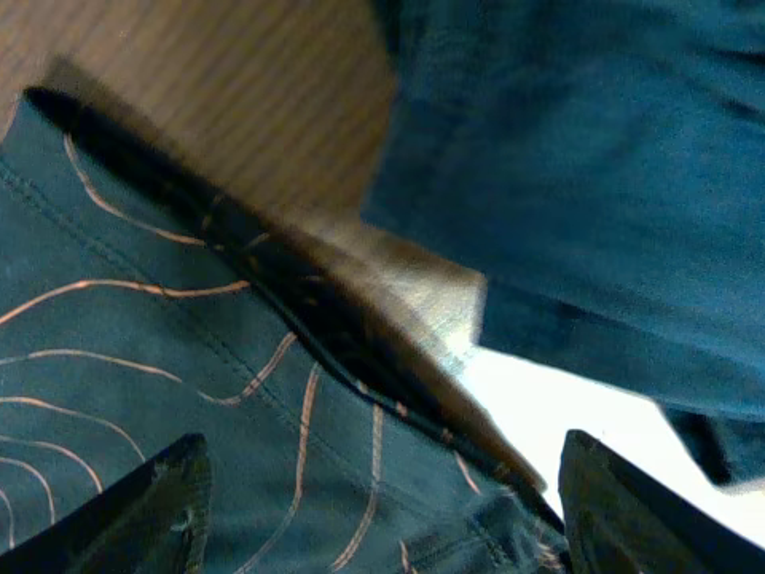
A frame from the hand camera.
1. what is distance of the patterned cloth near (107,340) to the camera
Use centimetres.
14.0 cm
2. Is the patterned cloth near (107,340) positioned to the left or right of the gripper in this frame?
left
